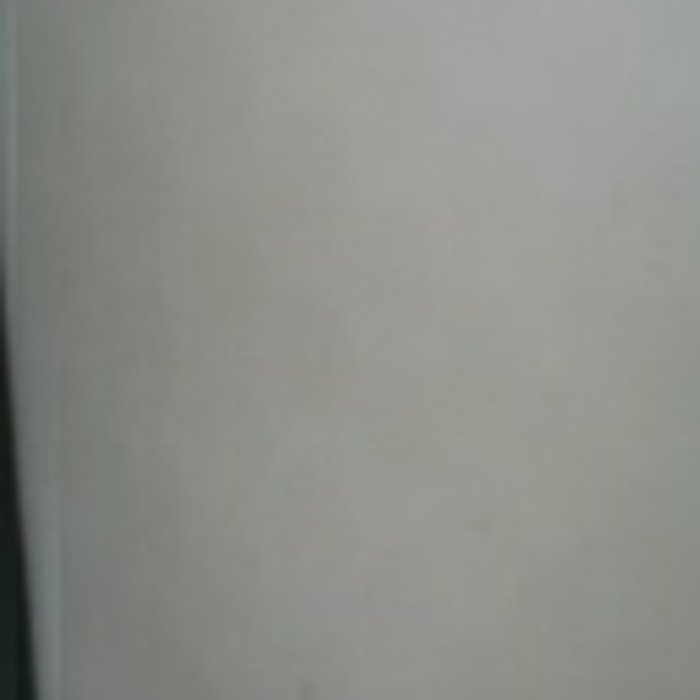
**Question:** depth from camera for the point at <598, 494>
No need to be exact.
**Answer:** The depth is 0.06 m.

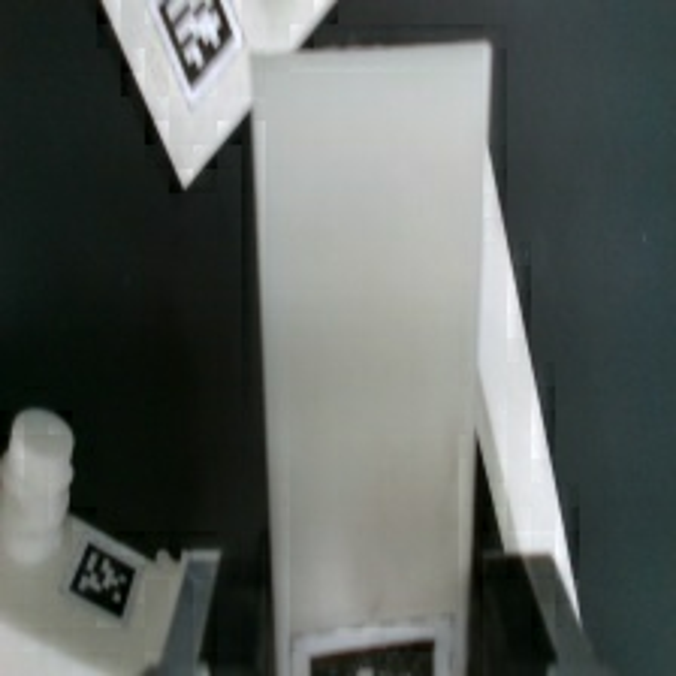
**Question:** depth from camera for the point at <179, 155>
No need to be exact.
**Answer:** The depth is 0.18 m.

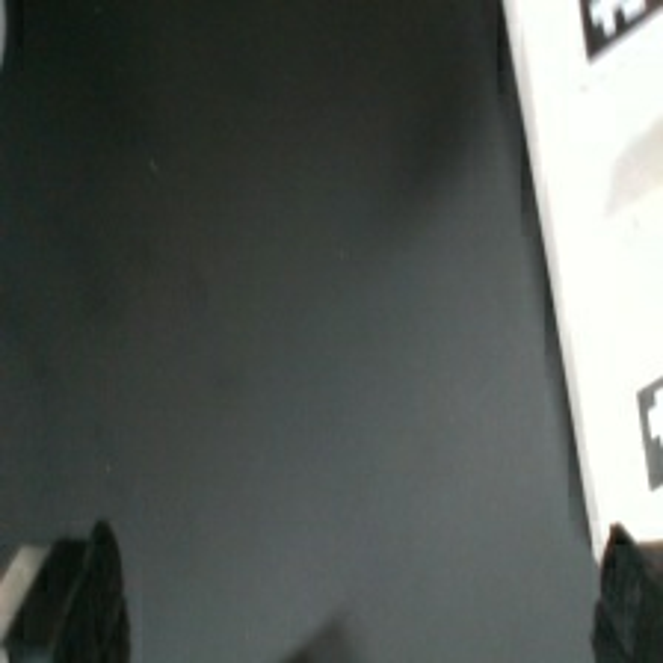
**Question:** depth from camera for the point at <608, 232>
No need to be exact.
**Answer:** The depth is 0.14 m.

